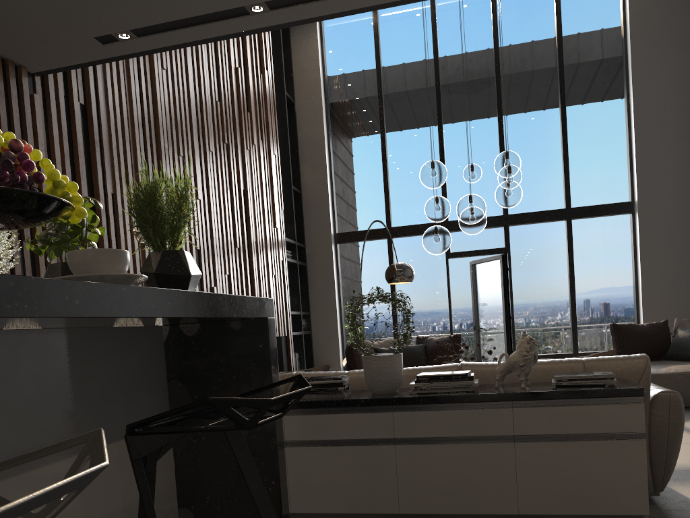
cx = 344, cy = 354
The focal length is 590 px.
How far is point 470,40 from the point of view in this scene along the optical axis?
859 centimetres

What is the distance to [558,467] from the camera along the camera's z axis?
109 inches

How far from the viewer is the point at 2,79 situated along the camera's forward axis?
3.17 metres

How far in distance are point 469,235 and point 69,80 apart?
620 centimetres

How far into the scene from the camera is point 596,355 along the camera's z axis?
3316 mm

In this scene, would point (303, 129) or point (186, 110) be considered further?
point (303, 129)

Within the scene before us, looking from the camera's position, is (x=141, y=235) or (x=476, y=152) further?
(x=476, y=152)

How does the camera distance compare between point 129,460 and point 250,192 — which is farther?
point 250,192

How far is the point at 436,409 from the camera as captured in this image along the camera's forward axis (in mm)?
2901

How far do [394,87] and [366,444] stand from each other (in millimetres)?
7425

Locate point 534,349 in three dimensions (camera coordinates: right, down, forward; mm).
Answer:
(938, -30, 2927)

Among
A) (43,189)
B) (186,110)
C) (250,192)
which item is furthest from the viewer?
(250,192)

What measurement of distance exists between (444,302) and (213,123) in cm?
446

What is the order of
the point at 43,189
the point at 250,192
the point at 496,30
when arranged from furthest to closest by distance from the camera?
the point at 496,30 → the point at 250,192 → the point at 43,189

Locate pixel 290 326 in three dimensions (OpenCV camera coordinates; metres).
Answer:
(-0.70, -0.38, 7.64)

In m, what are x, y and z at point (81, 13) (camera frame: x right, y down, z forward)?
(-1.26, -1.63, 2.82)

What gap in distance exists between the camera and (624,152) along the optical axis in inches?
323

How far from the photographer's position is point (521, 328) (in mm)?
8675

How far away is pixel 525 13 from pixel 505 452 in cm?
791

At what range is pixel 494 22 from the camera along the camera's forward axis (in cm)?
839

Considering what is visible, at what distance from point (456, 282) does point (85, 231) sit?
2521 centimetres

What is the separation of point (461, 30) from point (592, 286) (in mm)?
4184

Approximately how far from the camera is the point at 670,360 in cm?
687
